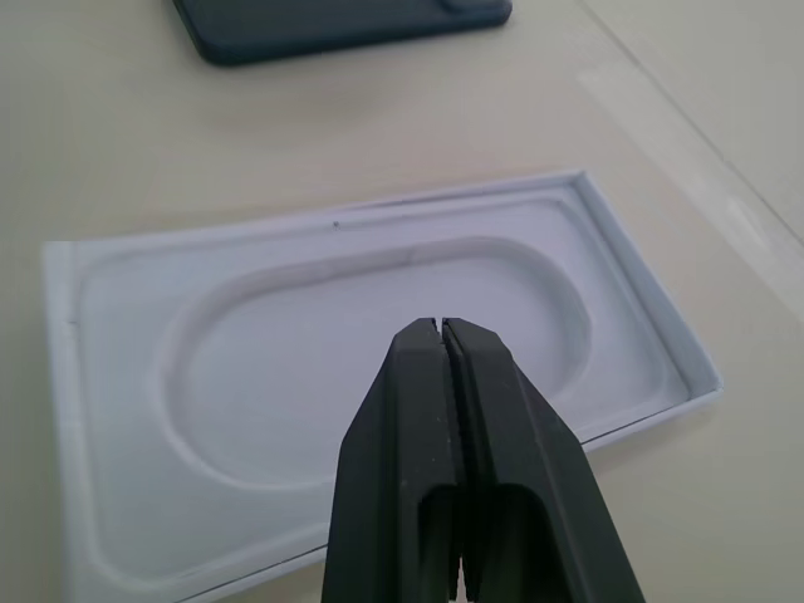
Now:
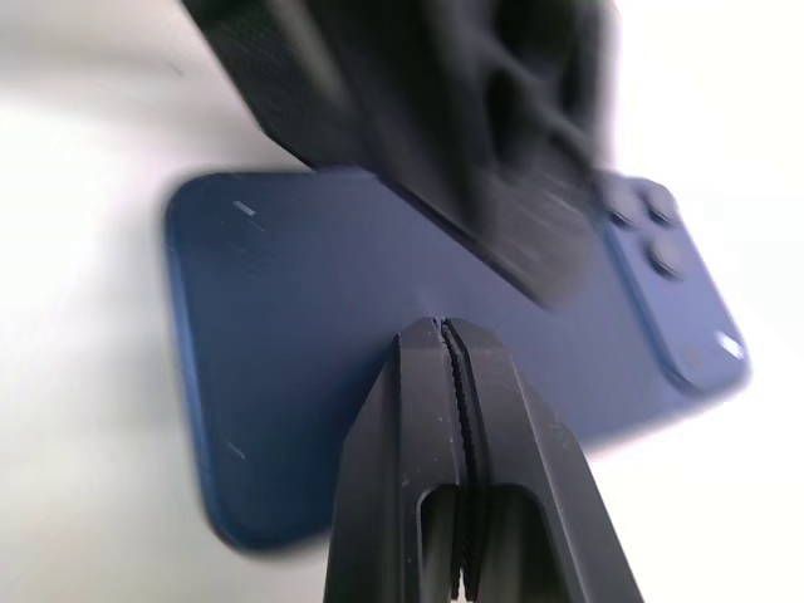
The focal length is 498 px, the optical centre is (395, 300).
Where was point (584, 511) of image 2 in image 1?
on the gripper
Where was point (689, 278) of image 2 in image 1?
out of view
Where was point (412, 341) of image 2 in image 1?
on the gripper
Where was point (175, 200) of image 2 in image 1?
out of view
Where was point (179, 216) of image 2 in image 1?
out of view
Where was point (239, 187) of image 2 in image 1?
out of view
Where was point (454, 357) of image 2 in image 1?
on the gripper
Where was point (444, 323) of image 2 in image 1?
on the gripper
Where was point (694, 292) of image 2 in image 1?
out of view
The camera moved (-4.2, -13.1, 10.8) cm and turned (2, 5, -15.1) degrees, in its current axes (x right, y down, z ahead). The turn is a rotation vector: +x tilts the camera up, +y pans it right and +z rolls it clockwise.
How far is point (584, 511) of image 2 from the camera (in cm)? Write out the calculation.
Same point in image 1: it moves with the camera, so can't triangulate
Depth by eye ~ 5.6 cm
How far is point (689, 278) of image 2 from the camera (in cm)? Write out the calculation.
Same point in image 1: out of view, so can't triangulate
Depth by eye ~ 14.7 cm
